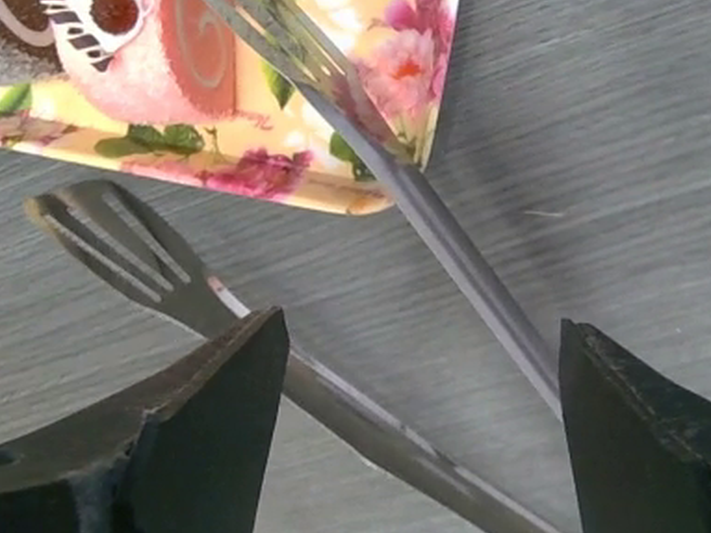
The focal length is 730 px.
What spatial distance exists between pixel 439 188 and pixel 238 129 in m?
0.071

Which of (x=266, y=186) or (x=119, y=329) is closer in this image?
(x=266, y=186)

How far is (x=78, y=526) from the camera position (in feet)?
0.230

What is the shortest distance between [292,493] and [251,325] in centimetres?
14.2

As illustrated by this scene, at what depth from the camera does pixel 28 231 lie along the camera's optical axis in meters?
0.284

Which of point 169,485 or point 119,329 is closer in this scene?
point 169,485

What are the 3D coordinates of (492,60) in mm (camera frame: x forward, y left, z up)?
(223, -43, 64)

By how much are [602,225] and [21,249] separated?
0.213 meters

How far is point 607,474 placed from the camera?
0.355 feet

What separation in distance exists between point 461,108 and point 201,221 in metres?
0.099

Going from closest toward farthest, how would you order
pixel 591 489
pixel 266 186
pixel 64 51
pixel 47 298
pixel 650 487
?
pixel 650 487, pixel 591 489, pixel 64 51, pixel 266 186, pixel 47 298

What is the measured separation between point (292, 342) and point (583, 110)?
0.124m

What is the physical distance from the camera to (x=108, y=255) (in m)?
0.269

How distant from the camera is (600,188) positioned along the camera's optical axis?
0.712 ft

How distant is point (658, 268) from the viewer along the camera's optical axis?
215 millimetres

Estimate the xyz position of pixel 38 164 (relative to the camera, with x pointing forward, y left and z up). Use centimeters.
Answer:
(27.9, 11.6, 3.8)

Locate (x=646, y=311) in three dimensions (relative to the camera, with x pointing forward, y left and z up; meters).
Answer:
(0.217, -0.090, -0.014)

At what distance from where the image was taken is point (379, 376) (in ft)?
0.812

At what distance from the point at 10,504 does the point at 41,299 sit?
0.802 ft

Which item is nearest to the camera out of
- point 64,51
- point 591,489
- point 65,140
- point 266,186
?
point 591,489

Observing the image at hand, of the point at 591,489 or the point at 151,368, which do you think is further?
the point at 151,368

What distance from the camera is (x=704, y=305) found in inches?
8.33

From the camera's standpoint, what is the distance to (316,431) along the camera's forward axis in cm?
25.7
